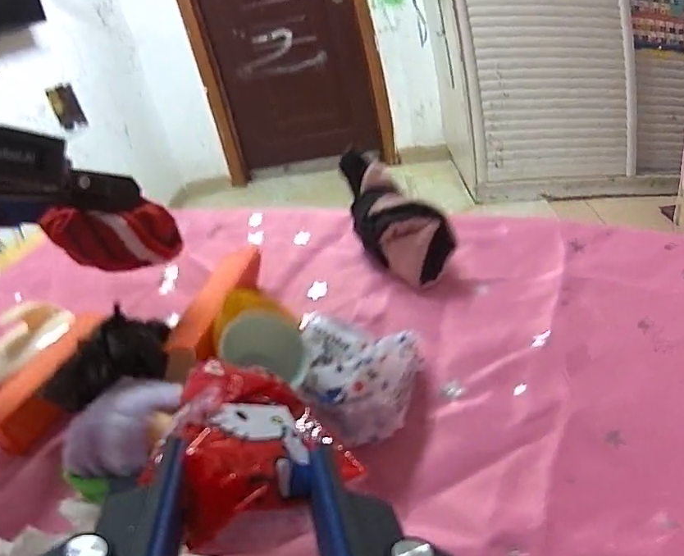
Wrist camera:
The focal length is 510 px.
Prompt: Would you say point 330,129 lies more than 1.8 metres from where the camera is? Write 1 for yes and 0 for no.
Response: 1

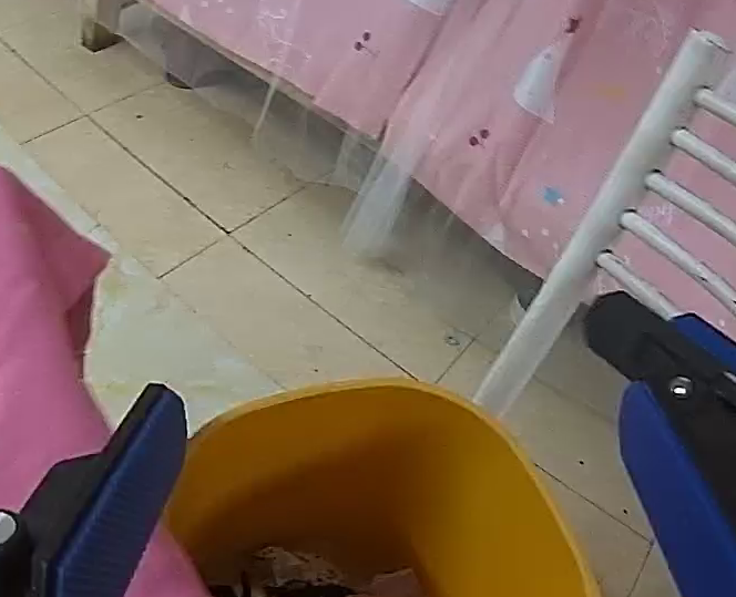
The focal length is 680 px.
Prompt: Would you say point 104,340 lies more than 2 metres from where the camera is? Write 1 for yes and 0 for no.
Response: 0

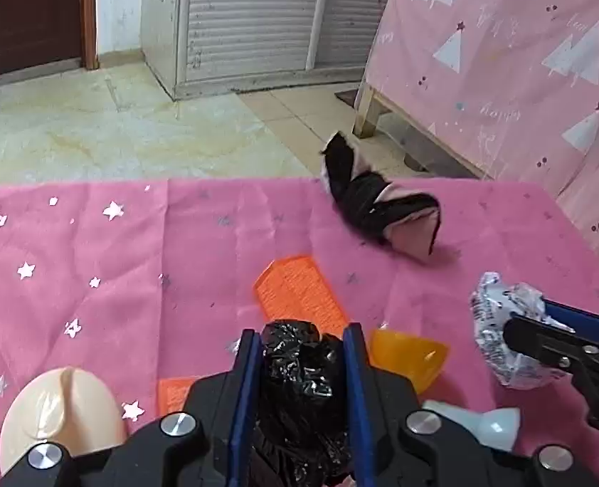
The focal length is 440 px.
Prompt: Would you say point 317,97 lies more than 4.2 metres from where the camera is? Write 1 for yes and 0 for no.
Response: 0

